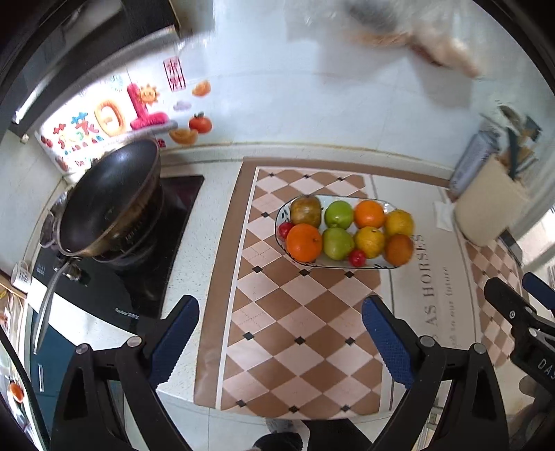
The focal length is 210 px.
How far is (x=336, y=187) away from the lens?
1.548 feet

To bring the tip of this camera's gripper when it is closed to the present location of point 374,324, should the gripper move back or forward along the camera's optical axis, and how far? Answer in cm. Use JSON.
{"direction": "back", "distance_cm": 3.4}

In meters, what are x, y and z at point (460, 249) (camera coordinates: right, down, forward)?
(0.436, 0.032, 0.376)

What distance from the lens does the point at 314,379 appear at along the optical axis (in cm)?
27.7

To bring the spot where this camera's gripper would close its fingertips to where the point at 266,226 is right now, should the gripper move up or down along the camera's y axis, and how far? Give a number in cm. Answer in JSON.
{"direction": "up", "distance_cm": 5.4}

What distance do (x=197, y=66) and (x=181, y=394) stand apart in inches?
24.62

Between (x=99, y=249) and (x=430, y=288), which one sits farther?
(x=430, y=288)

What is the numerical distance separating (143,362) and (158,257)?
0.383 metres

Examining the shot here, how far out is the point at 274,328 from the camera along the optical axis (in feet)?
1.062

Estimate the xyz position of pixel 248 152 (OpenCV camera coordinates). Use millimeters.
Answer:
(-80, -214, 512)

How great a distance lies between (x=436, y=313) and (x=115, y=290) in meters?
0.666

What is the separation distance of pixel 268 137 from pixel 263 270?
0.322 metres

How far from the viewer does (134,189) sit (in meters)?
0.412

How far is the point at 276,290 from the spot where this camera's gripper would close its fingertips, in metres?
0.234

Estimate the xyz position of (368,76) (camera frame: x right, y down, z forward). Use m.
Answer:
(0.180, -0.321, 0.311)

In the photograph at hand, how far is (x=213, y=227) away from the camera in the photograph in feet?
1.401

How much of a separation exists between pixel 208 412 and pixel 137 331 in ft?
0.655

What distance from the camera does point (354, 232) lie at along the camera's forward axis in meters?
0.401

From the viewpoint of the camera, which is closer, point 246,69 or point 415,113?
point 246,69

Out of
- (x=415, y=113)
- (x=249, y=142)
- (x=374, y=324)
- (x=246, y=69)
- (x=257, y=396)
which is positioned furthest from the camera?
(x=249, y=142)

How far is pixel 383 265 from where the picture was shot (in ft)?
1.140

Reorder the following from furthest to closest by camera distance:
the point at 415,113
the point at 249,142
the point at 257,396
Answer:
the point at 249,142, the point at 415,113, the point at 257,396

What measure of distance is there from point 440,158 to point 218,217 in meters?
0.614

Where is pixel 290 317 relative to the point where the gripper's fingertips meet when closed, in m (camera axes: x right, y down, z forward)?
(0.019, 0.100, 0.201)

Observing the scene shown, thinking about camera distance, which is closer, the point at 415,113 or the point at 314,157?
the point at 415,113

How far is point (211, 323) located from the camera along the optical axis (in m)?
0.329

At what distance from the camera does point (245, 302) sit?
1.140 feet
